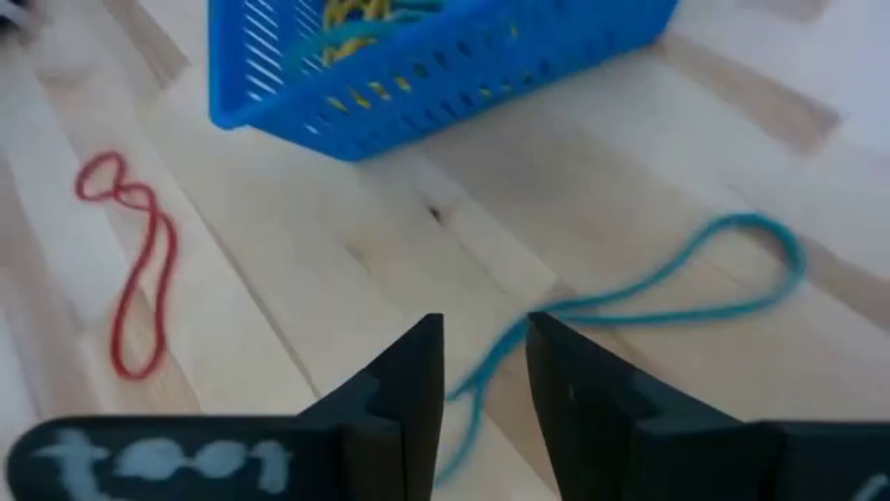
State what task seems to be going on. Picking up cords, likely to put in the basket
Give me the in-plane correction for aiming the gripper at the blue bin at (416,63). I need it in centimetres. Needs 1.9 cm to the left and 6.3 cm up to point at the blue bin at (416,63).
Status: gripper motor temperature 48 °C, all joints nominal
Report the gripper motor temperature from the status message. 48 °C
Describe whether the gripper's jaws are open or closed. The gripper's jaws are open, with a gap between them.
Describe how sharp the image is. Somewhat blurry
